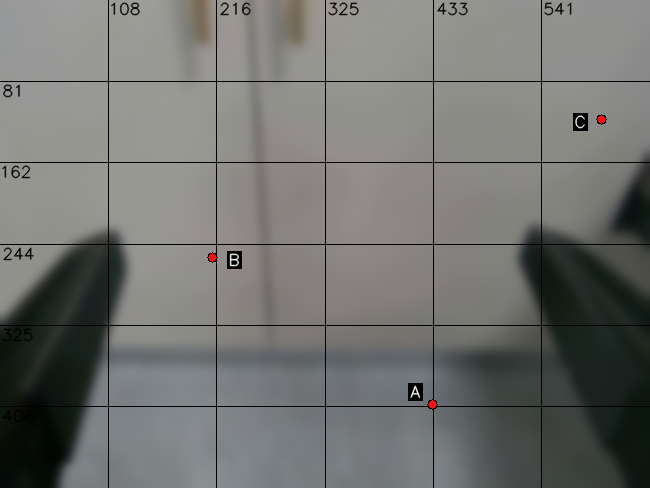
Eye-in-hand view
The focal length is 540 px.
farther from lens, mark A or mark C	mark A
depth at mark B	69.0 cm
